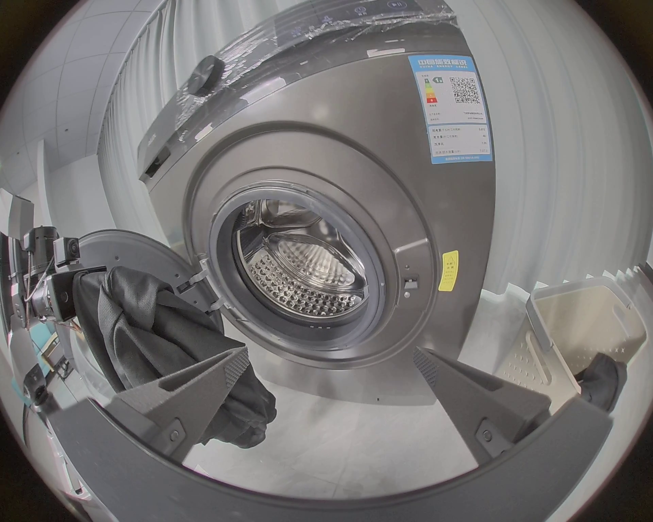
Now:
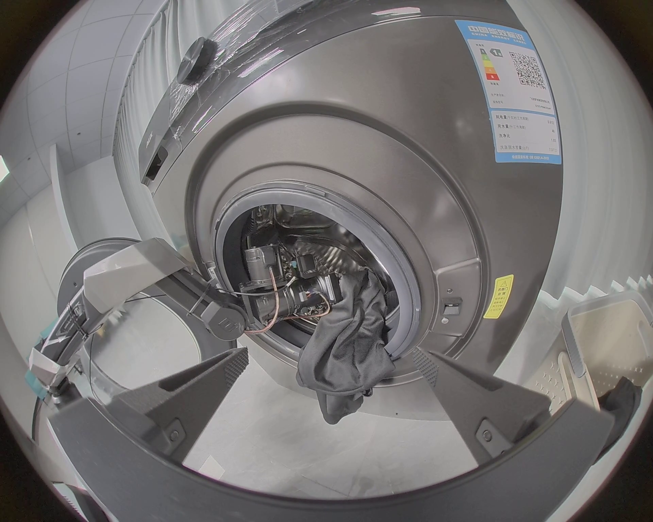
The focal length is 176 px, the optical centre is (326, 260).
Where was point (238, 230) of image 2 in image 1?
[231, 224]
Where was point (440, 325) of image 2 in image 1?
[403, 300]
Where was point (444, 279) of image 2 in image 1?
[401, 257]
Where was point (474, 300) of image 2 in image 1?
[429, 275]
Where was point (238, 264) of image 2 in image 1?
[228, 257]
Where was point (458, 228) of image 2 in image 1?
[408, 216]
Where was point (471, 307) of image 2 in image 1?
[427, 281]
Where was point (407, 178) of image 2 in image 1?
[367, 179]
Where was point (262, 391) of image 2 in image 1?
hidden
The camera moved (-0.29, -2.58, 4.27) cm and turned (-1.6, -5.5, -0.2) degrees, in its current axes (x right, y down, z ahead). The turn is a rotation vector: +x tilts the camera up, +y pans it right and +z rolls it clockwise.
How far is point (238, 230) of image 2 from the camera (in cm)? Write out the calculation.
Match in image 1: (231, 224)
Lens distortion: too large to triangulate
Estimated depth: about 25.6 cm
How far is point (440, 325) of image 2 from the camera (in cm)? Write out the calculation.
Match in image 1: (403, 300)
Lens distortion: too large to triangulate
Estimated depth: about 17.5 cm
